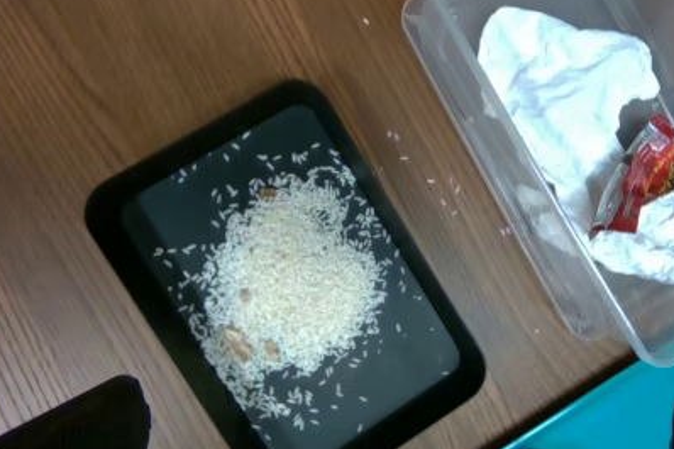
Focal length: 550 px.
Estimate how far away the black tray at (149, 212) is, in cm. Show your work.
Physical size: about 20.0 cm
Edge pixels: (177, 364), (400, 220)
Size in the image = sqrt((400 - 177)^2 + (364 - 220)^2) = 265 px
Depth = focal length * physical size / size in the image = 550 * 20.0 / 265 = 41.5 cm
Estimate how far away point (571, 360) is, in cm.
46.4
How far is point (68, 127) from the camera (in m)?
0.403
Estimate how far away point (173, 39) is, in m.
0.418
